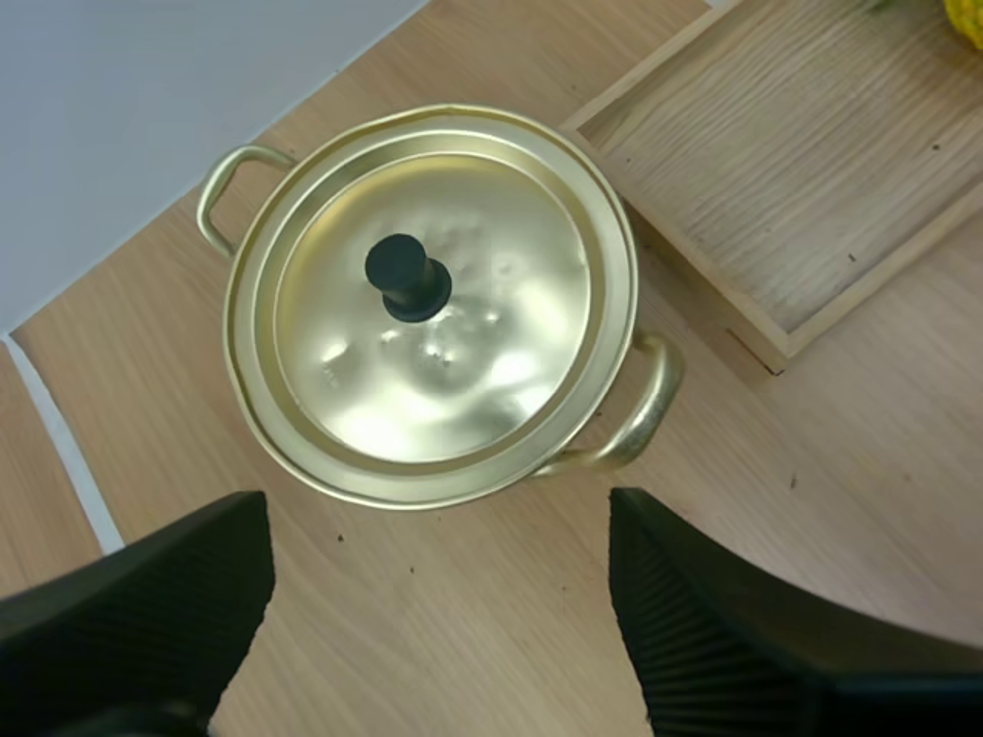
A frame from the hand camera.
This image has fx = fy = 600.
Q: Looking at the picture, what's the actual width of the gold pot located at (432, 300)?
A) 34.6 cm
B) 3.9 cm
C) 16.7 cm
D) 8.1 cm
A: C
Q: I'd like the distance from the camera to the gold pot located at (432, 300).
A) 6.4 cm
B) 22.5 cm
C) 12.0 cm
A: B
